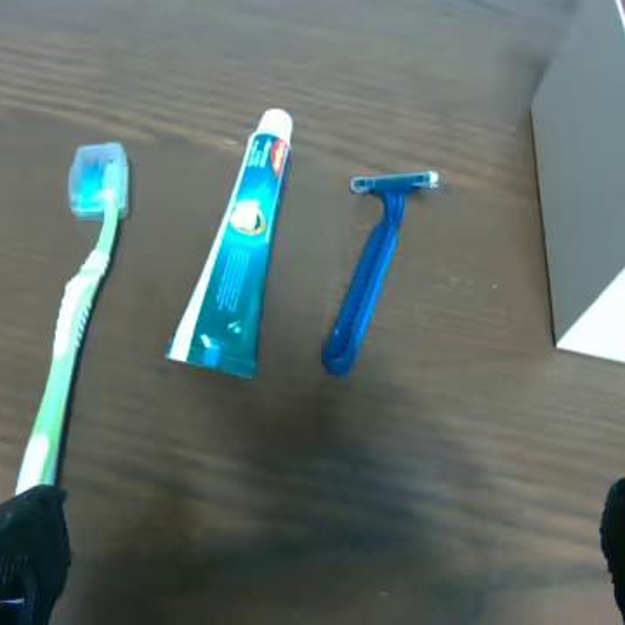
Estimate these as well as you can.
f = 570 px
The toothpaste tube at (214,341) sideways from the fingers: how far, in centimeters? Positive means right. Answer: -4.2
How far do I need to slide sideways to line up with the blue razor, in centimeters? Use signs: + is right. Answer: 3.5
What's the along-axis gap between the gripper tips and the toothpaste tube, in centimeters? Answer: 12.1
Determine the lateral and vertical displacement of the end effector required to align it with the green toothbrush in the end effector's frame. I need it in centimeters. Positive means right and down. Answer: (-10.2, -1.3)
